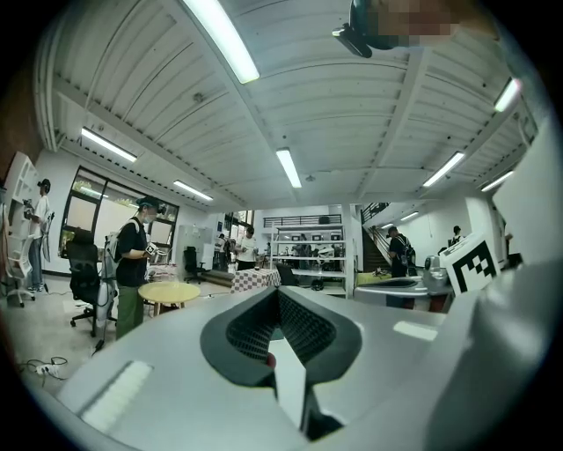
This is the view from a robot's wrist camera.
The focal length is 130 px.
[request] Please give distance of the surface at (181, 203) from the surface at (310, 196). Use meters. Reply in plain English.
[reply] It's about 4.65 metres.
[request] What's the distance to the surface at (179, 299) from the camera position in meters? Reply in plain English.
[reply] It's roughly 0.83 metres from the lens.
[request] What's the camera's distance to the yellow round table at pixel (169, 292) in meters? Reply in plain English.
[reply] 0.94 metres from the camera.
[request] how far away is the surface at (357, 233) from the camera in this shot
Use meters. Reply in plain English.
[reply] 5.24 metres from the camera.
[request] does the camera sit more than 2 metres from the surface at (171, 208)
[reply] yep
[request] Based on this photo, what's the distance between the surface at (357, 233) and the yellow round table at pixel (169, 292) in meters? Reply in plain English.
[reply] It comes to 6.19 metres.
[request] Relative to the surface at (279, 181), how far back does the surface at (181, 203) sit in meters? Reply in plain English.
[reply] 1.01 metres, approximately.
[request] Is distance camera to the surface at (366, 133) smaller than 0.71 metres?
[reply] nope
